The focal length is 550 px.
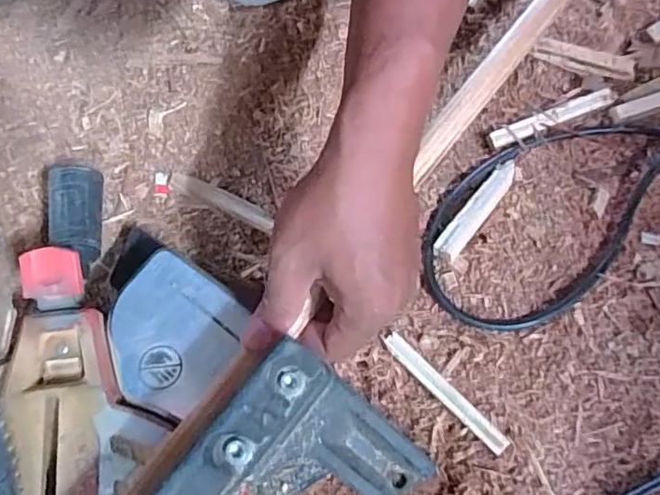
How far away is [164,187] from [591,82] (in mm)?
372

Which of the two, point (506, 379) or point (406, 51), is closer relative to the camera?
point (406, 51)

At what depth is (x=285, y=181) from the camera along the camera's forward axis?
1.484 ft

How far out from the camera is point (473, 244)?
1.408 feet

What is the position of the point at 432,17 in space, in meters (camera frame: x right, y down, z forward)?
(0.054, -0.121, 0.291)

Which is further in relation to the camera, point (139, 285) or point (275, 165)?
point (275, 165)

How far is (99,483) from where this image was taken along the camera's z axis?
12.90 inches

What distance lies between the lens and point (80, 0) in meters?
0.508

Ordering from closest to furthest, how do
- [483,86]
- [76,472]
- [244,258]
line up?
[76,472]
[483,86]
[244,258]

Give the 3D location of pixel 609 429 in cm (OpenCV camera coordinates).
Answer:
(20.1, 13.0, 39.7)

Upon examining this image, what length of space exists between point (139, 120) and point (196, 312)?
0.668ft

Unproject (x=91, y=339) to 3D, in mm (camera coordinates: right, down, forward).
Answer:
(-153, 59, 356)

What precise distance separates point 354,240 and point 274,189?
0.175 metres

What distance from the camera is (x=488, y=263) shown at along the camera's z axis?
42.5 cm

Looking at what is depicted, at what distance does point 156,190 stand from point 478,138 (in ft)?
0.903

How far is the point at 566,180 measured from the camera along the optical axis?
454mm

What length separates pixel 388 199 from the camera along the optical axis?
30.1cm

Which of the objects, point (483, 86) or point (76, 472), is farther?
point (483, 86)

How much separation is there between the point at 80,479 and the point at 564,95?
1.518ft

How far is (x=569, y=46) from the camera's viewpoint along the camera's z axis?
1.582 feet

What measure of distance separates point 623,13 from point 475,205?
0.238 meters

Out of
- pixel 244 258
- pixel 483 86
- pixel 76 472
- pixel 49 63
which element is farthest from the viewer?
pixel 49 63

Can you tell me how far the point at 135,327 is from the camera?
35.5 centimetres
